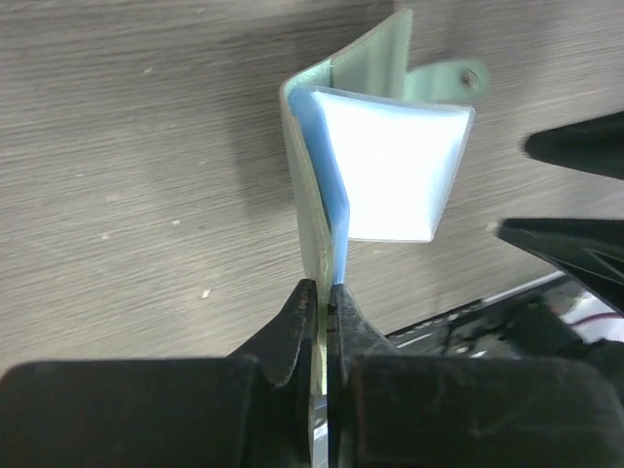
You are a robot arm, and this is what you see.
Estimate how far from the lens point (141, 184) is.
roughly 20.3 cm
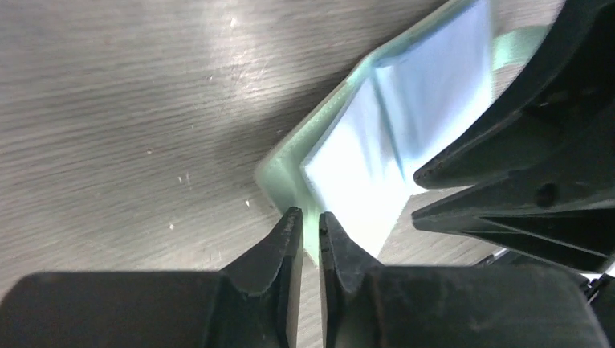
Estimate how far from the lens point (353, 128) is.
roughly 16.7 cm
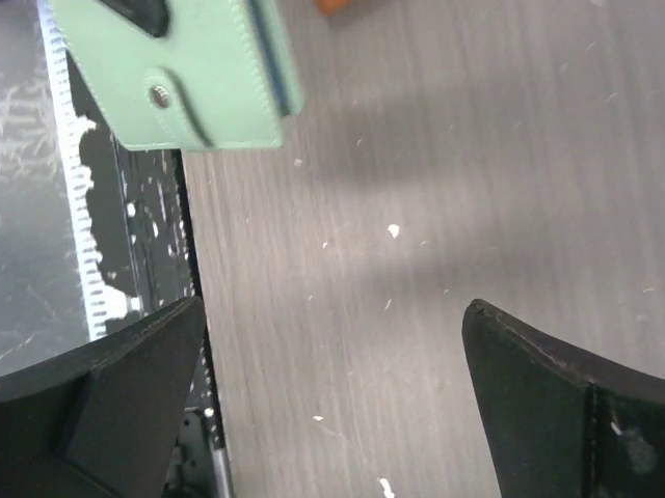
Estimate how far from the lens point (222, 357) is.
roughly 43.1 cm
